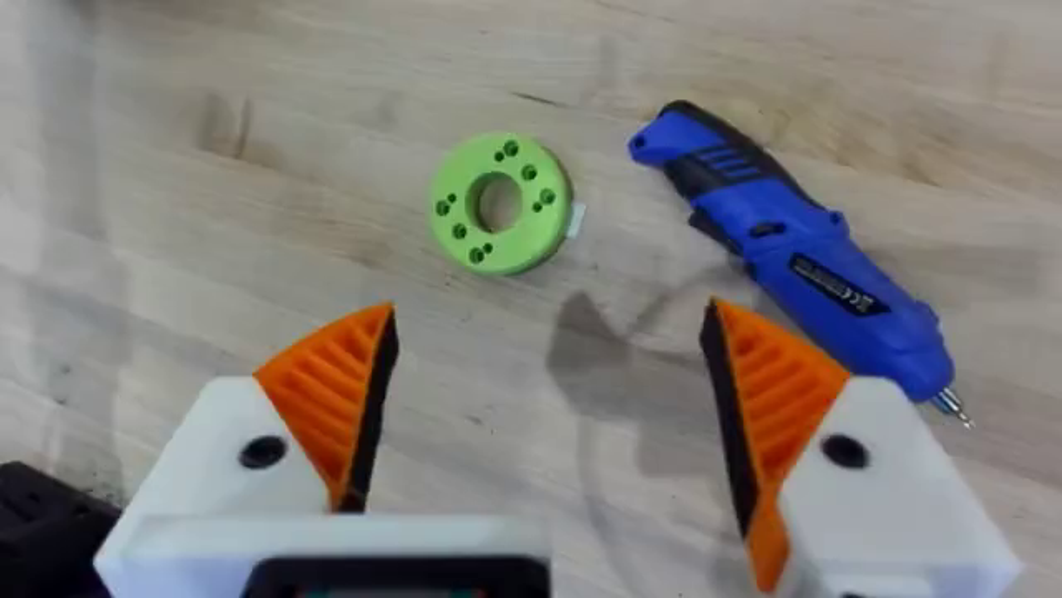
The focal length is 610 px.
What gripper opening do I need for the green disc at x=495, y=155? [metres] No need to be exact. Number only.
0.09
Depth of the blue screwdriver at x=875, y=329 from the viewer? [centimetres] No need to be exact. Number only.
30
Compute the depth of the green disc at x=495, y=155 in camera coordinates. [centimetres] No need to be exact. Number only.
38
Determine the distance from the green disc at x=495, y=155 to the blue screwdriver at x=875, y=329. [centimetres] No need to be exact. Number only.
23
